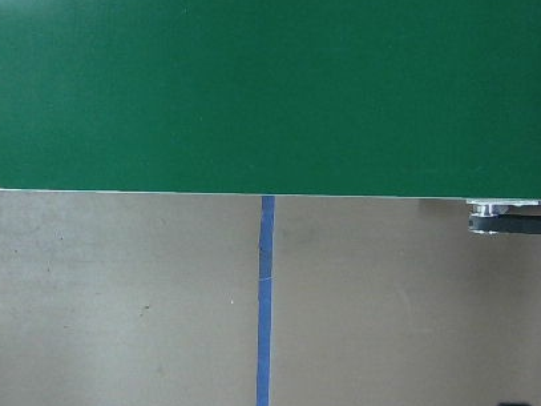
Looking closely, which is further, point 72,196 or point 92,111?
point 72,196

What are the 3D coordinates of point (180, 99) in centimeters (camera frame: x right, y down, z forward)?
(-5.9, -6.8, 40.2)

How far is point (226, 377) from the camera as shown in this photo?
1.634 feet

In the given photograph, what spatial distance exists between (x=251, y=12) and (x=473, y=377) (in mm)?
331

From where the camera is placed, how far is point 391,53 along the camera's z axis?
1.309 ft

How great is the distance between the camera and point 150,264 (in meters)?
0.49

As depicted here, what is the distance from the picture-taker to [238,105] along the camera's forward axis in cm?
40.2

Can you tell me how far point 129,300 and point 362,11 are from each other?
279 millimetres

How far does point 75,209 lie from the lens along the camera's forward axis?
481 mm

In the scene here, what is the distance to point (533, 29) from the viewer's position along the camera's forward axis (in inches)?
15.69

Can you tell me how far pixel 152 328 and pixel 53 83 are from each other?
0.21 m

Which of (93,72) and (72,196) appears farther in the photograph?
(72,196)

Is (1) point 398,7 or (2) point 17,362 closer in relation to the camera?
(1) point 398,7

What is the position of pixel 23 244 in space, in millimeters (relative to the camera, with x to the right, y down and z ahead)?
(-195, 33, 484)

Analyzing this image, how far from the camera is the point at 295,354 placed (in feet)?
1.63

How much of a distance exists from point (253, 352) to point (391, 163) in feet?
0.64

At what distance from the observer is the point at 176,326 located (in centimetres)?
49.3

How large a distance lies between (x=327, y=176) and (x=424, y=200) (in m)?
0.11

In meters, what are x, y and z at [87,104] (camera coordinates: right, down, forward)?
(-0.120, -0.064, 0.401)

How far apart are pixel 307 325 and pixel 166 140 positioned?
0.628ft

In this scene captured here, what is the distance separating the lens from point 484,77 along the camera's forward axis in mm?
402
